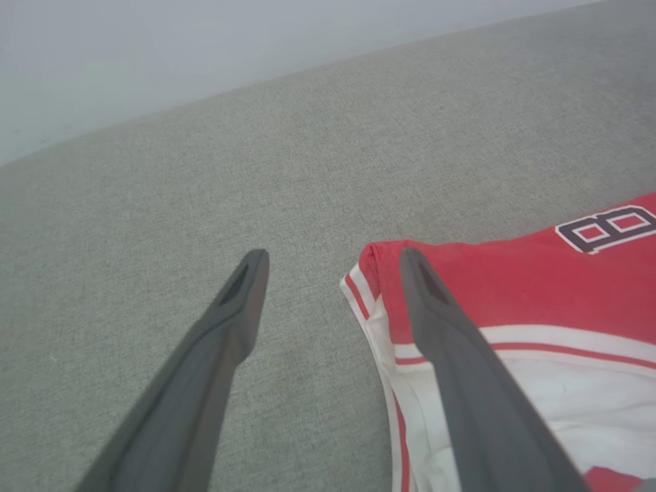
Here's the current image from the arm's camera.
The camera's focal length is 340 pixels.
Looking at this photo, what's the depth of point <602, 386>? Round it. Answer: 16 cm.
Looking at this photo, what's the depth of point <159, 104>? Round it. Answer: 55 cm.
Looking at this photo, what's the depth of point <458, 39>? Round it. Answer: 38 cm.
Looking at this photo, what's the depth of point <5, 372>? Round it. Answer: 22 cm.
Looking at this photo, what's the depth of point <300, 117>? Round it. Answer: 32 cm.
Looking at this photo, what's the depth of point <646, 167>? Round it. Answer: 24 cm.
